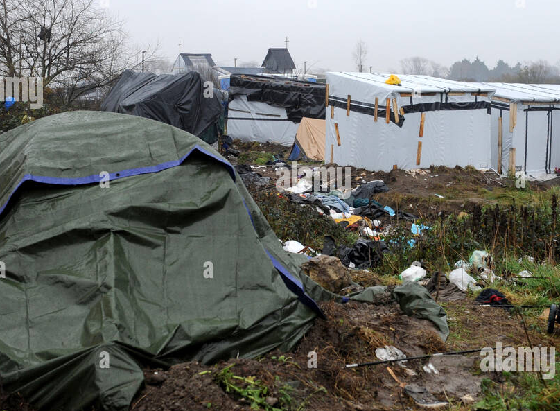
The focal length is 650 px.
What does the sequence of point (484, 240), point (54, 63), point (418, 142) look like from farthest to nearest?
point (54, 63), point (418, 142), point (484, 240)

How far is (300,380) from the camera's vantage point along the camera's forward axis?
14.9ft

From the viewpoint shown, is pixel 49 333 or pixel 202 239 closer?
pixel 49 333

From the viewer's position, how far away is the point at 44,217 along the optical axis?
4.98 metres

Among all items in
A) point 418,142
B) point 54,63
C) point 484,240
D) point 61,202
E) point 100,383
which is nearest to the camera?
point 100,383

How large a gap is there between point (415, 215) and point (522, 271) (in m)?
4.53

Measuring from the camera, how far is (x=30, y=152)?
536cm

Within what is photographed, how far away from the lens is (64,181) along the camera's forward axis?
16.9 feet

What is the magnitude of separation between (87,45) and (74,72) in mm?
1109

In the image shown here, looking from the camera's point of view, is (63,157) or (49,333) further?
(63,157)

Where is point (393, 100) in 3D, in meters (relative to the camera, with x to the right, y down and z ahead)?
(3.18, -2.93, 18.16)

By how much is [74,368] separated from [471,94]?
16628 mm

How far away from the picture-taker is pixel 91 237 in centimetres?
486

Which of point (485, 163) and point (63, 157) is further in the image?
point (485, 163)

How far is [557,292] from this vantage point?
7.22 metres

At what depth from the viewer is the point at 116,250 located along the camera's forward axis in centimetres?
481

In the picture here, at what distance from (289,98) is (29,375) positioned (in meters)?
21.6

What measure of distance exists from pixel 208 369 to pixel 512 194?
1231cm

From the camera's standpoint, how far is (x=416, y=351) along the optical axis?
554 centimetres

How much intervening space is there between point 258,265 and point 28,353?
5.83 feet

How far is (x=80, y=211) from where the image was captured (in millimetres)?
5026

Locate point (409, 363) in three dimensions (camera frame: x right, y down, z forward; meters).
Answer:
(1.07, 1.31, 5.34)

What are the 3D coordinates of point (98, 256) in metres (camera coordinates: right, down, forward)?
(-1.31, 0.37, 4.76)
